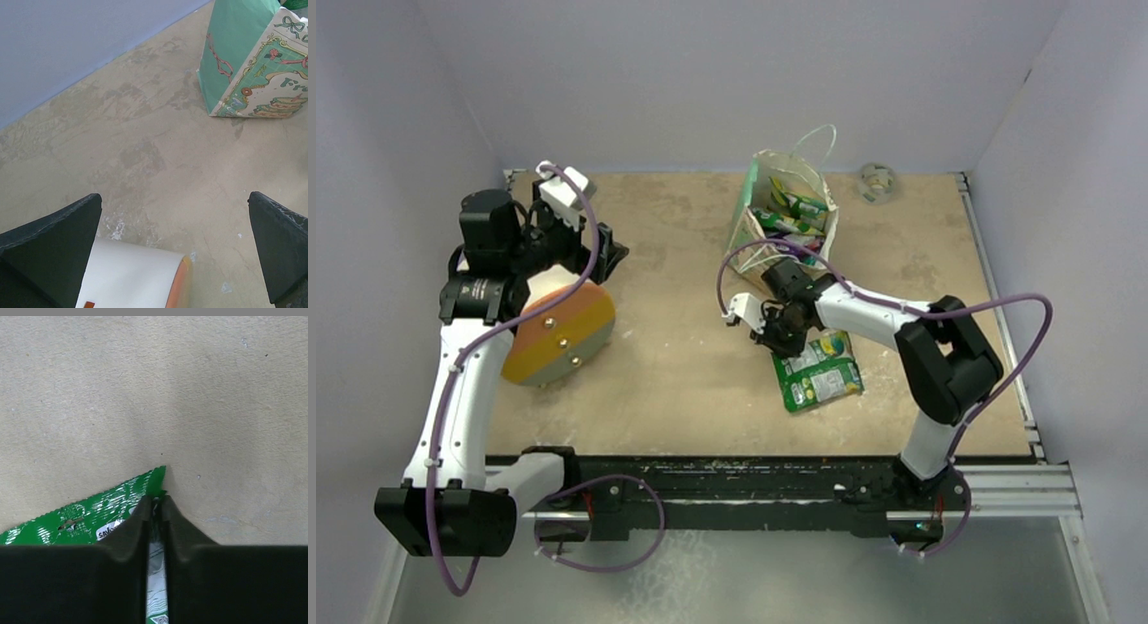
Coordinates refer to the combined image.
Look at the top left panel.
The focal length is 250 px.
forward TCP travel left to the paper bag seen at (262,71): 25 centimetres
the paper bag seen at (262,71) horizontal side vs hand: right
